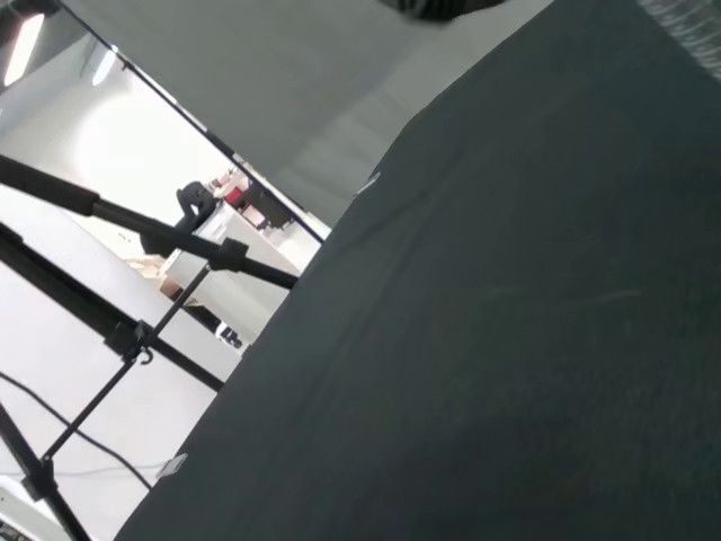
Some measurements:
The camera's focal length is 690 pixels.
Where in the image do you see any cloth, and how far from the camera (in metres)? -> (508, 337), 0.32 metres
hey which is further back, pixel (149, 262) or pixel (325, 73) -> pixel (149, 262)
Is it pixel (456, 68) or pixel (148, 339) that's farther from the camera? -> pixel (456, 68)
